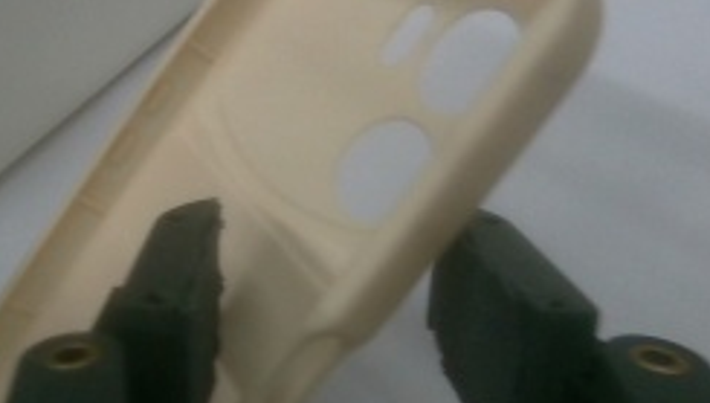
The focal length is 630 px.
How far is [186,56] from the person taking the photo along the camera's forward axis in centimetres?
16.3

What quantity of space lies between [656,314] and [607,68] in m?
0.087

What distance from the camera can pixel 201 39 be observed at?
6.40 inches

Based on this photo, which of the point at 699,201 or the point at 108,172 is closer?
the point at 108,172

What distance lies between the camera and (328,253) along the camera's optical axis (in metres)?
0.126

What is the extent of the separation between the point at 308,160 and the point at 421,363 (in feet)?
0.242

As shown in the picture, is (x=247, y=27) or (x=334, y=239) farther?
(x=247, y=27)

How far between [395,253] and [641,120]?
0.498ft

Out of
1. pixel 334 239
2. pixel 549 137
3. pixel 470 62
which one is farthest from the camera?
pixel 470 62

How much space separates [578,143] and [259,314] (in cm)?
13.1

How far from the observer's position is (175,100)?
0.164m

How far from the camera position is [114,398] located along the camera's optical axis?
60mm

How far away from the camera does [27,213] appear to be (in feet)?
0.807

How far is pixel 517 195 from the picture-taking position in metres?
0.201

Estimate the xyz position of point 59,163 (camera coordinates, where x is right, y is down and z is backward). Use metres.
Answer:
(-0.127, -0.016, -0.257)

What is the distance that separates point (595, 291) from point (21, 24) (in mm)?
222

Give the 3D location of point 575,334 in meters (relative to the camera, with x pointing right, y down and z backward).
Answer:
(0.024, 0.015, -0.073)

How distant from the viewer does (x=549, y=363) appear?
0.074m

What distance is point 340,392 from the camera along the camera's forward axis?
7.02 inches

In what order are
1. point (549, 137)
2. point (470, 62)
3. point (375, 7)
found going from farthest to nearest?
point (470, 62)
point (549, 137)
point (375, 7)

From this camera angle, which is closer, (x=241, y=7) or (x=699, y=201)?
(x=241, y=7)

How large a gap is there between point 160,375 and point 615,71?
19.2 centimetres

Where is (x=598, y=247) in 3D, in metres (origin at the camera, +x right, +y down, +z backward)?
(0.067, 0.013, -0.186)
